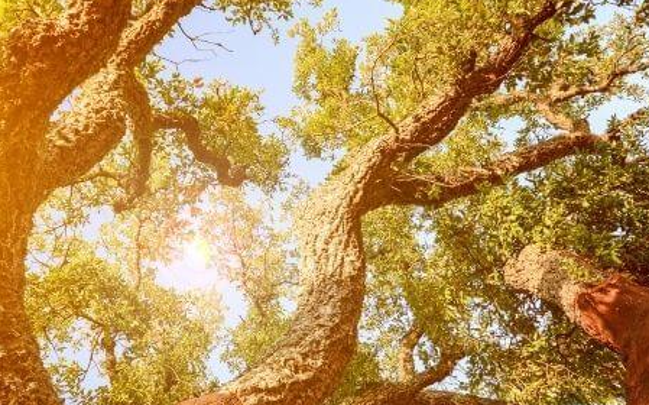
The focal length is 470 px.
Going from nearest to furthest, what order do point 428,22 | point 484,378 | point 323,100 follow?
point 428,22 < point 484,378 < point 323,100

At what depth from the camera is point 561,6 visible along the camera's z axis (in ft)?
20.1

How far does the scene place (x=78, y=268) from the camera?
7.61 meters

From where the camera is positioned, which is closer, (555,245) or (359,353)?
(555,245)

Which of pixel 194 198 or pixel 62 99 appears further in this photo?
pixel 194 198

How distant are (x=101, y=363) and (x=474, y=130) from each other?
10.2m

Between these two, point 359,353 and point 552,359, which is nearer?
point 552,359

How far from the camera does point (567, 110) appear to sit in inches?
440

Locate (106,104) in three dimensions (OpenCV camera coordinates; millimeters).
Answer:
(-2897, -1284, 6063)

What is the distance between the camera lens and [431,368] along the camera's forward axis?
34.5 feet

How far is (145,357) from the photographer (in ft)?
34.4

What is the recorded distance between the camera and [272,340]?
37.7 feet

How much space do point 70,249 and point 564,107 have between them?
36.6 ft

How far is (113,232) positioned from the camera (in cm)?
1309

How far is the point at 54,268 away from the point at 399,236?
7.10 m

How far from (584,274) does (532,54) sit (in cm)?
318

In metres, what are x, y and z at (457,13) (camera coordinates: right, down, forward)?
(1.76, -2.52, 6.48)

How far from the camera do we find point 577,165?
750 centimetres

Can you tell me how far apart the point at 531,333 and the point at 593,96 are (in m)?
6.43

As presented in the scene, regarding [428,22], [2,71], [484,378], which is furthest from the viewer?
[484,378]

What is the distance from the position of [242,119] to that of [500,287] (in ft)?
20.2

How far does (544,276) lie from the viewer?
7.09m

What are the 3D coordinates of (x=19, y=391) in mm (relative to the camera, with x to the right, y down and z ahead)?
(-2264, 1397, 3308)
